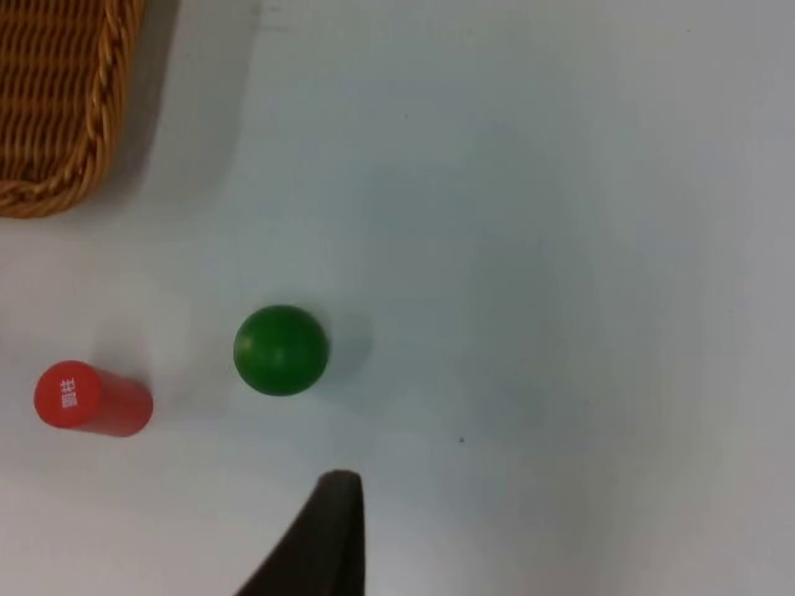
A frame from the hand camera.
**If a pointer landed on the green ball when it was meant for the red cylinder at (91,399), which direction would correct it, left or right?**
Left.

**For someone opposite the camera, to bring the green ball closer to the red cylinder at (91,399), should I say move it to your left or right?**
Right.

